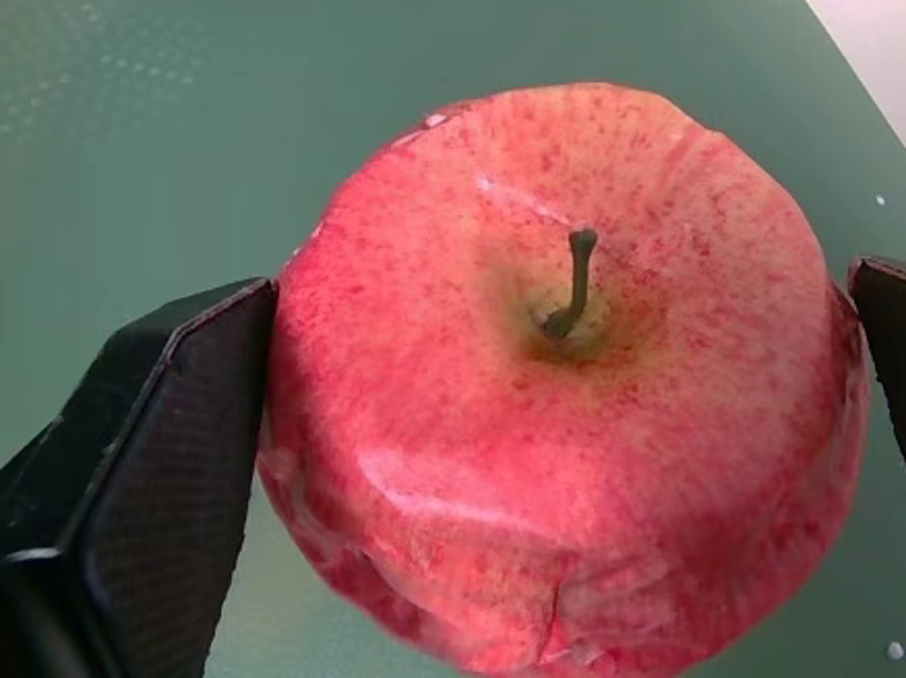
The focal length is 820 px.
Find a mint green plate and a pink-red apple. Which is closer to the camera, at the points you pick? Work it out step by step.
Mint green plate: pixel (143, 118), depth ≈ 17.9 cm
Pink-red apple: pixel (565, 476), depth ≈ 7.7 cm
Comparison: 7.7 < 17.9
Answer: pink-red apple
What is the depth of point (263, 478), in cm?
8.8
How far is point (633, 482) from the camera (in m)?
0.077
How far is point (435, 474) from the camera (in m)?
0.075
